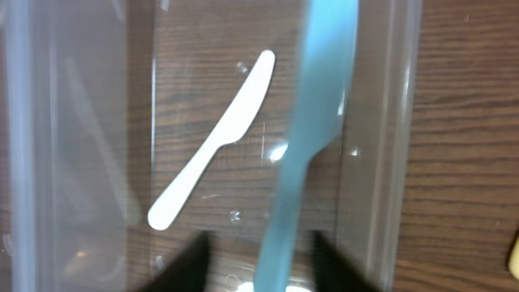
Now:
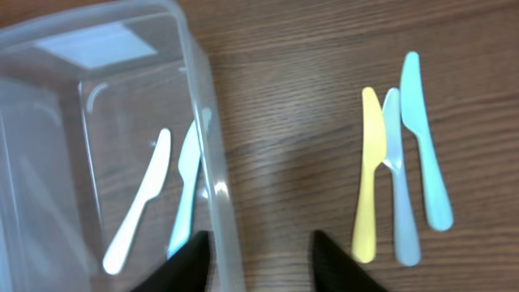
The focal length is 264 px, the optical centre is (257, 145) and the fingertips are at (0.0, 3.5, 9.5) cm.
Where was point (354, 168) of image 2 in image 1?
out of view
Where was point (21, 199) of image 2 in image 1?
[60, 110]
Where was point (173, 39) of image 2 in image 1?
out of view
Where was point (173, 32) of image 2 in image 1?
out of view
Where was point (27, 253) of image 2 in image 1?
[57, 178]
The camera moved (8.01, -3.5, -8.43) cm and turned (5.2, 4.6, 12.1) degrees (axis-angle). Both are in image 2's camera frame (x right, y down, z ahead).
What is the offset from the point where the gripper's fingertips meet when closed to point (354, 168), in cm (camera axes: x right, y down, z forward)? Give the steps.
Same point in image 1: out of view, so can't triangulate
Depth by eye: about 26.7 cm
Right of the camera = (x - centre x) * depth / focal length = (354 - 257) * 26.7 / 264 = 9.8 cm
Down from the camera = (y - centre y) * depth / focal length = (168 - 145) * 26.7 / 264 = 2.3 cm
From the fingertips = (right, down, depth) - fingertips = (9.8, 2.3, 26.7) - (0.0, 3.5, 9.5) = (9.8, -1.2, 17.2) cm
If I closed now, would that point be between the fingertips? no
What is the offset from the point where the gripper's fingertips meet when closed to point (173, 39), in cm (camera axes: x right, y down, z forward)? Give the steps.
Same point in image 1: out of view, so can't triangulate
Depth by eye: about 24.3 cm
Right of the camera = (x - centre x) * depth / focal length = (173 - 257) * 24.3 / 264 = -7.7 cm
Down from the camera = (y - centre y) * depth / focal length = (39 - 145) * 24.3 / 264 = -9.8 cm
From the fingertips = (right, down, depth) - fingertips = (-7.7, -9.8, 24.3) - (0.0, 3.5, 9.5) = (-7.7, -13.3, 14.8) cm
If I closed now, would that point be between the fingertips? no
